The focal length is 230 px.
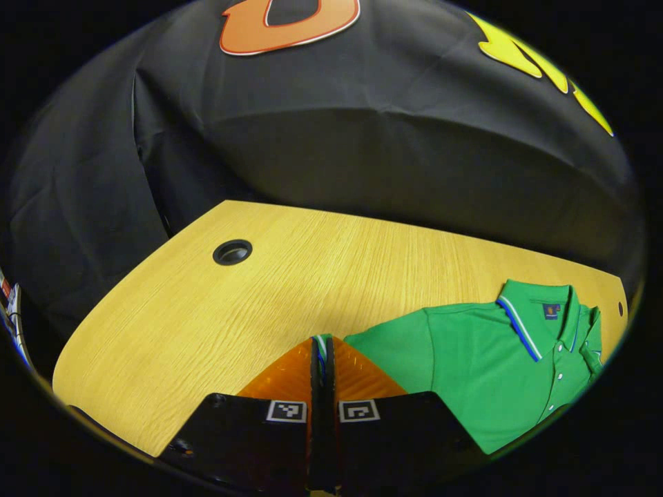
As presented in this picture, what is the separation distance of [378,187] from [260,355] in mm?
278

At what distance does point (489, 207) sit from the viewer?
0.829ft

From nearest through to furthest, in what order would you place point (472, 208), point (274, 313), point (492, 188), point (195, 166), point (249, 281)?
point (274, 313), point (249, 281), point (492, 188), point (472, 208), point (195, 166)

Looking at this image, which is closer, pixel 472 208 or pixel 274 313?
pixel 274 313

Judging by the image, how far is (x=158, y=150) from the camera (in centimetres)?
33.4

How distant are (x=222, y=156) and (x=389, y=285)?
1.199ft

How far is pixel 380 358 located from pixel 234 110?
0.42 meters

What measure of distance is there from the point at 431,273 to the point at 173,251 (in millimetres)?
324

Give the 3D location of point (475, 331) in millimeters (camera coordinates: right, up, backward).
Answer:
(135, -87, -160)

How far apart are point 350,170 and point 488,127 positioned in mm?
211

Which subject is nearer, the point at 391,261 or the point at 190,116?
the point at 391,261

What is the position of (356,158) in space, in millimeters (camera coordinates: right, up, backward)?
(36, 142, -282)

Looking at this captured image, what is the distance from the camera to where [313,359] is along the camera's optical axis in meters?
0.11

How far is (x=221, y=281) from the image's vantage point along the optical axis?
0.21 metres

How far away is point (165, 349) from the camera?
0.13m

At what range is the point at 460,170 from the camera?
23.8 centimetres

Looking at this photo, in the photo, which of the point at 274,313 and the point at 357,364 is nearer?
the point at 357,364

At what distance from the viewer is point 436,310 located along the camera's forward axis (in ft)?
0.59

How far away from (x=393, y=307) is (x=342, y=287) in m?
0.05

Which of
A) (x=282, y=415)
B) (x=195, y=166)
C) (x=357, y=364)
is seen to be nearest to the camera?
(x=282, y=415)

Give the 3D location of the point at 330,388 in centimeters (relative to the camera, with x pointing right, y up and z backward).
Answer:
(0.0, -7.4, -8.3)

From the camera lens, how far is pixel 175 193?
412mm

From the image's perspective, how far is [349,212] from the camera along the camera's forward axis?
351 mm
